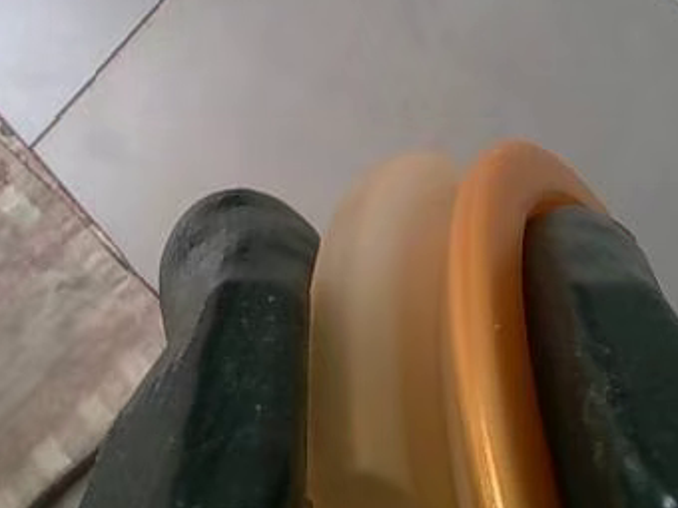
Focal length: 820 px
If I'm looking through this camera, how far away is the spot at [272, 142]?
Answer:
The spot at [272, 142] sits about 67.8 cm away.
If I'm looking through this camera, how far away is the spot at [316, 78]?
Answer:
The spot at [316, 78] sits about 67.2 cm away.
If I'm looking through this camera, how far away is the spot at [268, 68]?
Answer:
The spot at [268, 68] sits about 67.7 cm away.
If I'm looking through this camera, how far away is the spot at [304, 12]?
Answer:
The spot at [304, 12] sits about 67.2 cm away.
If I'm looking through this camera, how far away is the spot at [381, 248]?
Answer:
The spot at [381, 248] sits about 8.8 cm away.
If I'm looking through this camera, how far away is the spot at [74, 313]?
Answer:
The spot at [74, 313] sits about 69.4 cm away.
